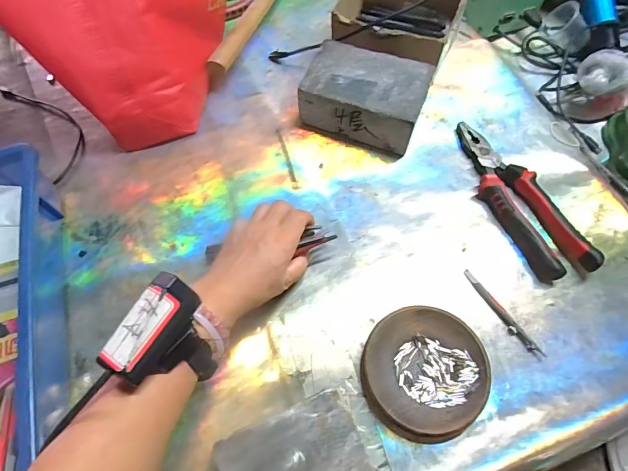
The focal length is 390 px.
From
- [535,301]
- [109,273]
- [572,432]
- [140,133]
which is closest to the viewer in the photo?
[572,432]

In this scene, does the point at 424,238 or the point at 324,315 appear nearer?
the point at 324,315

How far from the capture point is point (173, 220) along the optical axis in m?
0.459

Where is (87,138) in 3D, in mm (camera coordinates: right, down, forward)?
(-312, -133, 532)

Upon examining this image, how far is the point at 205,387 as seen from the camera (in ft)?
1.241

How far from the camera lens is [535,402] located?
355 mm

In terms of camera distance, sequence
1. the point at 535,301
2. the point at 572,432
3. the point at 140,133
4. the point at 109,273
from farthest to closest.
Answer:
the point at 140,133, the point at 109,273, the point at 535,301, the point at 572,432

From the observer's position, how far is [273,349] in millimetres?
388

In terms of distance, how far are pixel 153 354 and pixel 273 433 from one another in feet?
0.439

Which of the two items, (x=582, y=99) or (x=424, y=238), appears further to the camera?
(x=582, y=99)

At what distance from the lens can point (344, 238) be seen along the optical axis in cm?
43.8

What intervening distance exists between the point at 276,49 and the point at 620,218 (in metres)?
0.508

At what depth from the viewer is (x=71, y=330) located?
409 millimetres

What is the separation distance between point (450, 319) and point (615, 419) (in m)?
0.165

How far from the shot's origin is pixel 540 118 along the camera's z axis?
1.635 feet

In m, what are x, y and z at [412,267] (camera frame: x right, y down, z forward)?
(0.109, 0.035, 0.424)

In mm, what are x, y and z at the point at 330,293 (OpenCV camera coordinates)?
(18, 61, 407)

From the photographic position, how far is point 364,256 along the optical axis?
16.89 inches

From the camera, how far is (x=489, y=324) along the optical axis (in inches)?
15.41

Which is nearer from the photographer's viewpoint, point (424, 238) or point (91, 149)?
point (424, 238)

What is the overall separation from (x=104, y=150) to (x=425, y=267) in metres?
0.446

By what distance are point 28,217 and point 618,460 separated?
1.068 m

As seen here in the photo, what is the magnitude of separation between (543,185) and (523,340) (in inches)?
7.38
